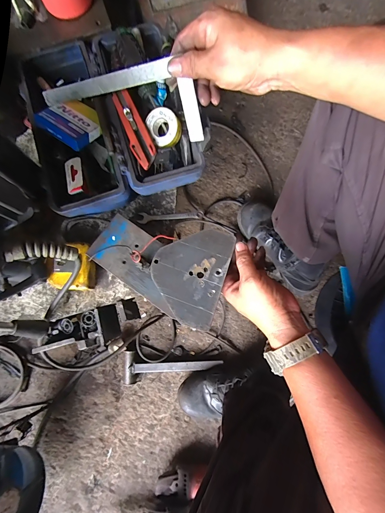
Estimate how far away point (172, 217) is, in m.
0.442
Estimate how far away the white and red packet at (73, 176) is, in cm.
39.4
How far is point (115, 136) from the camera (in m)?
0.373
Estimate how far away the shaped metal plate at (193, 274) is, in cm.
37.5
